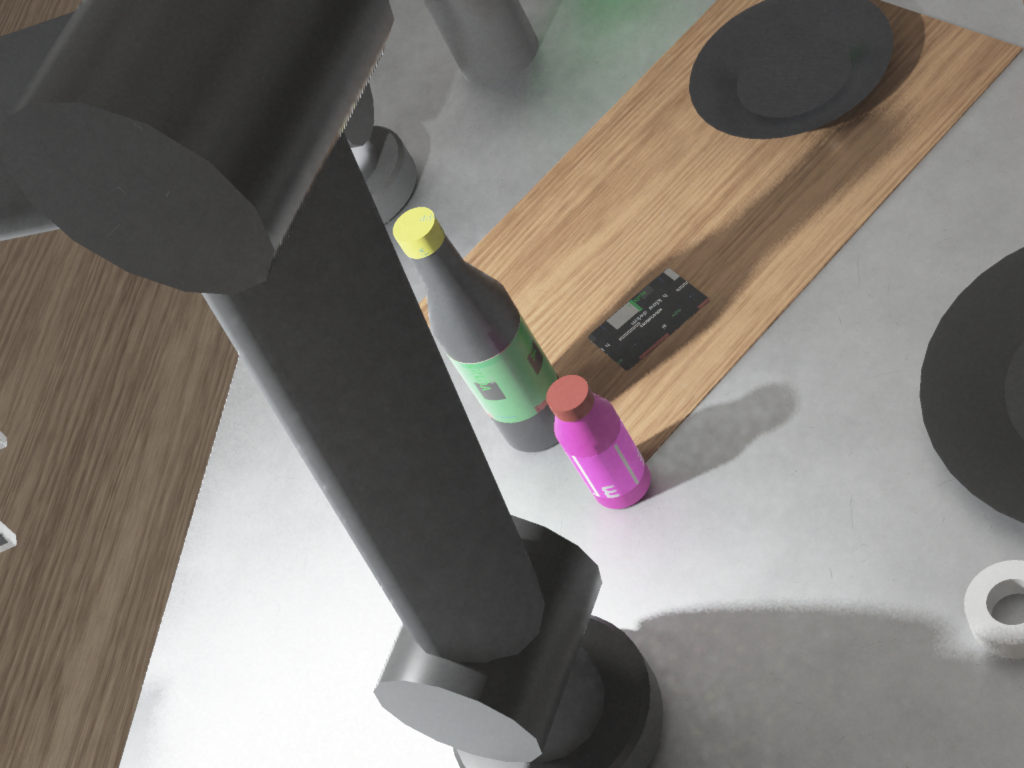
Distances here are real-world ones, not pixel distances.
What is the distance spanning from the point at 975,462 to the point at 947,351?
0.309ft

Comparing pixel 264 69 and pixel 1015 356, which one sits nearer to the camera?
pixel 264 69

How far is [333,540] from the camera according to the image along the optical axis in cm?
127.6

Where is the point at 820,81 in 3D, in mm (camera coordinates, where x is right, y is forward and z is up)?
(253, 1360, 248)

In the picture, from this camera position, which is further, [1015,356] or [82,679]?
[82,679]

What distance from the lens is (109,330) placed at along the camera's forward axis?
2.66 metres

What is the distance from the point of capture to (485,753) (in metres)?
1.01

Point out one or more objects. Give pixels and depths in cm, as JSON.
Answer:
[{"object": "plate", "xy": [790, 66], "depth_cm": 138.3}]

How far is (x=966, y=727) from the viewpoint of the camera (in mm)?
999

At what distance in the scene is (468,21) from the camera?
1467 millimetres

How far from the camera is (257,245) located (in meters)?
0.59

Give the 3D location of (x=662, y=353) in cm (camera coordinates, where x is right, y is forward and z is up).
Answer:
(11.4, 125.9, 2.3)

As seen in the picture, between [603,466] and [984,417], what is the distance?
0.848 feet

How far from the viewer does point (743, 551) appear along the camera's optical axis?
113.1 cm

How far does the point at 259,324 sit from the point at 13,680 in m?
1.77

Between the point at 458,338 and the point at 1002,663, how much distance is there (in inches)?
16.35

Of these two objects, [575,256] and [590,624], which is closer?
[590,624]

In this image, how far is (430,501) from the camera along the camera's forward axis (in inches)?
31.77
